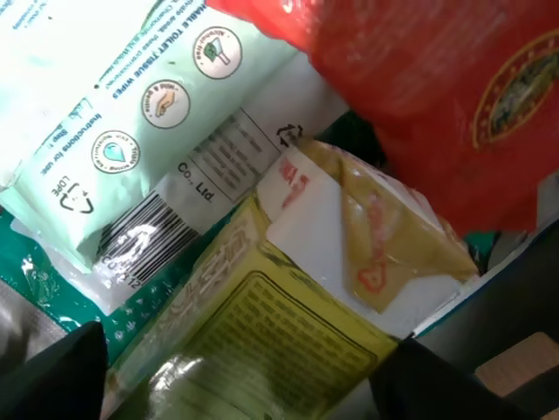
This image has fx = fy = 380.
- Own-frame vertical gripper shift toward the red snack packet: Up
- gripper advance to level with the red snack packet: 0.5 in
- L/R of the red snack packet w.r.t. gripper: Right
